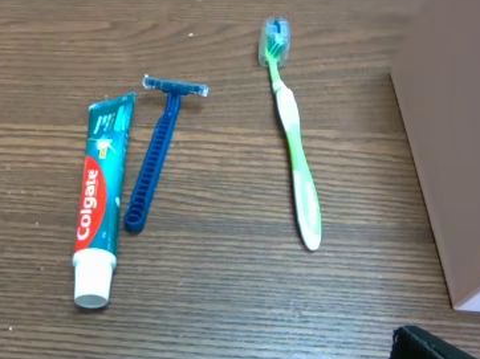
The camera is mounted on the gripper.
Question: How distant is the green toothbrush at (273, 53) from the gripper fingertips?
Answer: 0.260 meters in a straight line.

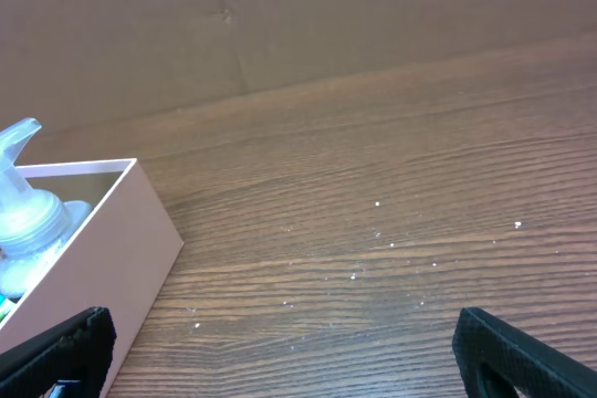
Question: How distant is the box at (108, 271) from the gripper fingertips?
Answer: 0.207 meters in a straight line.

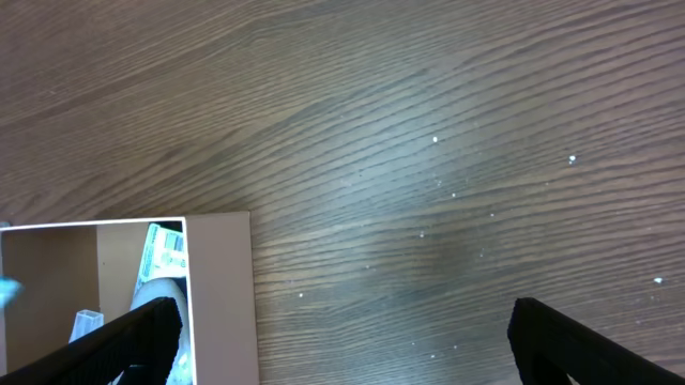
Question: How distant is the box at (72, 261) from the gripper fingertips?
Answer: 0.404 meters in a straight line.

